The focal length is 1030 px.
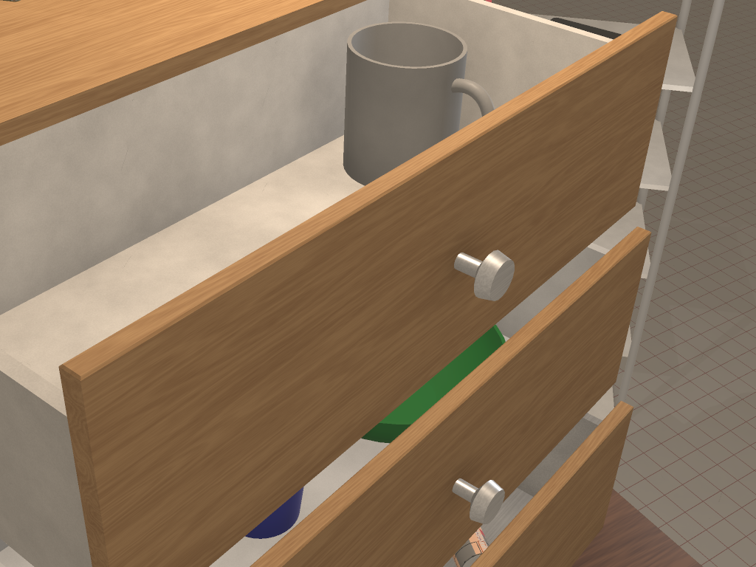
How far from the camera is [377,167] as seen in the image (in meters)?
0.757

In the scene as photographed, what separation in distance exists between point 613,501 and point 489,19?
1.576 feet

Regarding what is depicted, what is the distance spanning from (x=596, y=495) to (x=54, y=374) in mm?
487

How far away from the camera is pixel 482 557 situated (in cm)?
71.5

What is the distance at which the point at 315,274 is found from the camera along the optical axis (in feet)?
1.483

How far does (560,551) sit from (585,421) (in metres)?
0.111

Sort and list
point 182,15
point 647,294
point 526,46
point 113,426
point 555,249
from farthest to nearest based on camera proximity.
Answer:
point 647,294 > point 526,46 > point 555,249 > point 182,15 > point 113,426

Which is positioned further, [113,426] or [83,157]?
[83,157]

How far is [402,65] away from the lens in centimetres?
79.6

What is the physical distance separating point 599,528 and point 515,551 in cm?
21.5

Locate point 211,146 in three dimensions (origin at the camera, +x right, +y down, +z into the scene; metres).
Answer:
(-0.115, -0.095, 0.715)

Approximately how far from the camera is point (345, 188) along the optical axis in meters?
0.766

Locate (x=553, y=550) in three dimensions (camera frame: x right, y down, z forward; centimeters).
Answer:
(14.1, 21.4, 82.6)

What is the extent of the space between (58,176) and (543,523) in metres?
0.428

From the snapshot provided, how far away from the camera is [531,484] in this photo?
0.958 m

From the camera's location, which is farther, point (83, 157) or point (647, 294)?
point (647, 294)

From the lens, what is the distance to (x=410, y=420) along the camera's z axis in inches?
31.33

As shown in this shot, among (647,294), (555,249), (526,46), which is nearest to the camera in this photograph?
(555,249)

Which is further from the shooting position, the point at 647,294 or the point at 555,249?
the point at 647,294

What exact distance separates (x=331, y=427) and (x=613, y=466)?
42.9 centimetres

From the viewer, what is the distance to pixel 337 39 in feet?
2.562

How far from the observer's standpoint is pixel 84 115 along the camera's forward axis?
0.613 m

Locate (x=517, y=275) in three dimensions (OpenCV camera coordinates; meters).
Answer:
(0.087, -0.005, 0.638)
